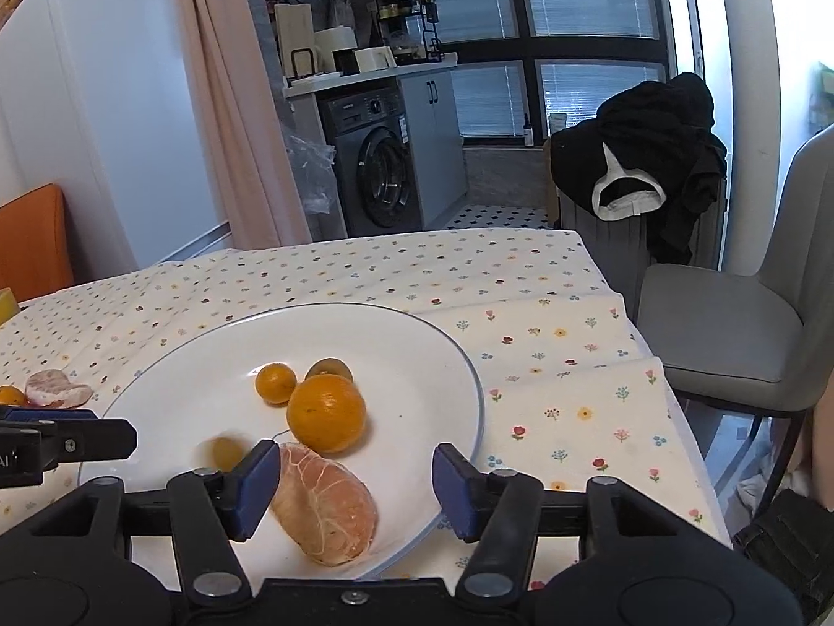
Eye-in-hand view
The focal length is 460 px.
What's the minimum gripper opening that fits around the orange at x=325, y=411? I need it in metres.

0.04

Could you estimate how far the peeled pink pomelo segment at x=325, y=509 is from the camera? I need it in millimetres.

143

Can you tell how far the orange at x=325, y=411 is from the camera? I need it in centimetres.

21

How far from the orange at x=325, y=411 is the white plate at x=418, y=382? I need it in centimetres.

5

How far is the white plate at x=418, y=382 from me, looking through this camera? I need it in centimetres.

24

